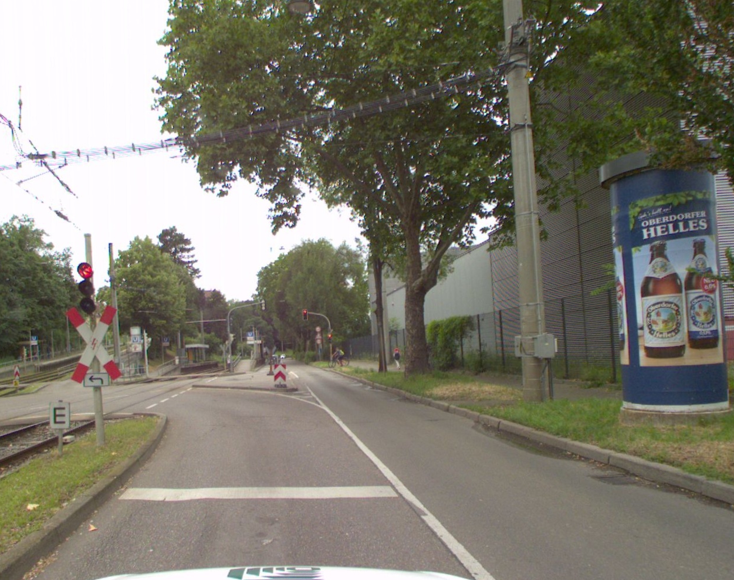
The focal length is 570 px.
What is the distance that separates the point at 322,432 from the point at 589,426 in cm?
449

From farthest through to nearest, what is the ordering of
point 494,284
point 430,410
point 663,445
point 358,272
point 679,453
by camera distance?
point 358,272, point 494,284, point 430,410, point 663,445, point 679,453

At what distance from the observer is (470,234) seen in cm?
2224

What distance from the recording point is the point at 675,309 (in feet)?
30.9

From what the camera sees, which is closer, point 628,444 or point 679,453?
point 679,453

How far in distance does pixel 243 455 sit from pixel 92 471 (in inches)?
98.4

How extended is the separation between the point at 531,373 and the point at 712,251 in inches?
182

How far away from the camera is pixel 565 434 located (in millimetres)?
9516

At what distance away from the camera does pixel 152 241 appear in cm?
5981

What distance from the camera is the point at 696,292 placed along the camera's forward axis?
30.8 feet

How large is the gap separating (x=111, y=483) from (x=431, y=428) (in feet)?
23.7

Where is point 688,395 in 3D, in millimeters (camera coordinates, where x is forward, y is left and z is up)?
(9263, -4614, -1591)

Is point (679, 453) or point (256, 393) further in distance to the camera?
point (256, 393)

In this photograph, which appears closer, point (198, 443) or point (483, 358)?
point (198, 443)

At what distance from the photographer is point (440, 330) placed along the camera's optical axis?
30615 mm

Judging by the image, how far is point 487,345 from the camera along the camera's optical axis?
86.0ft

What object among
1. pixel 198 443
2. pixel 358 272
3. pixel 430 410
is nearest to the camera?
pixel 198 443

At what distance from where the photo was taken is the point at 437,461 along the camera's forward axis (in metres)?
8.00

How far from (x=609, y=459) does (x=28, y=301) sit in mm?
79530

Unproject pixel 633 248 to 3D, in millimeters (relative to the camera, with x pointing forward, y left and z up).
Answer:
(9817, -3995, 561)

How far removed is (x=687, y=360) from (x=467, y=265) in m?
29.1

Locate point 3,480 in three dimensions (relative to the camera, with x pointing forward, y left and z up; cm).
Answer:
(638, 464, -238)

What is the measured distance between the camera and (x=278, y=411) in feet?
48.5
